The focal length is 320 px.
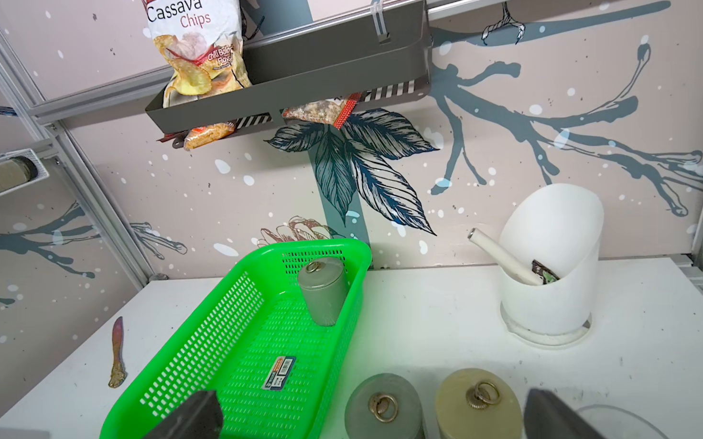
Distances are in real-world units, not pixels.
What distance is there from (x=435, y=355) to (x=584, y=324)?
202 mm

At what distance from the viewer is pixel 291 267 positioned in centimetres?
64.7

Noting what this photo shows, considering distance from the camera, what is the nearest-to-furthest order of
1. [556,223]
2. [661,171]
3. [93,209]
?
[556,223], [661,171], [93,209]

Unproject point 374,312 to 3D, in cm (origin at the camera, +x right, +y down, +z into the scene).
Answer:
(4.2, 15.3, 56.2)

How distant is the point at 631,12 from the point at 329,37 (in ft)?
1.352

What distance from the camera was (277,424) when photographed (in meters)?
0.431

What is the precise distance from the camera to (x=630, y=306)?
43.8cm

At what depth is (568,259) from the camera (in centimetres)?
43.1

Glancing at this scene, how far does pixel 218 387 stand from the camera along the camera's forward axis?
50.5 cm

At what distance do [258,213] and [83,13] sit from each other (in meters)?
0.445

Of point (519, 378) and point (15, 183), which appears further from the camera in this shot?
point (15, 183)

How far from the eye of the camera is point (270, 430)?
0.427 meters

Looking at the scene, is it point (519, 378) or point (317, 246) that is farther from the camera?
point (317, 246)

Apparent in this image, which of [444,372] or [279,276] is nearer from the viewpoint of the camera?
[444,372]

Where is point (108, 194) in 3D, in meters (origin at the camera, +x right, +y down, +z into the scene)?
(-0.587, -0.056, 0.814)

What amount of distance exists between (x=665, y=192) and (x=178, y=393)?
2.647 ft

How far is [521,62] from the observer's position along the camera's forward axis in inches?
18.86

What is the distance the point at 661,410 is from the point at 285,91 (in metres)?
0.542

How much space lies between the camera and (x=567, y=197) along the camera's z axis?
1.327ft

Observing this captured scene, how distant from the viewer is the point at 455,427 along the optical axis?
287mm

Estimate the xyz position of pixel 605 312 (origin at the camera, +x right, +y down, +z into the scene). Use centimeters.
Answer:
(36.6, 12.5, 44.1)

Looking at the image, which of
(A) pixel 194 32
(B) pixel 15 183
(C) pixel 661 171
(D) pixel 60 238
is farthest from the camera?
(D) pixel 60 238

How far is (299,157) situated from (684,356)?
0.641 meters
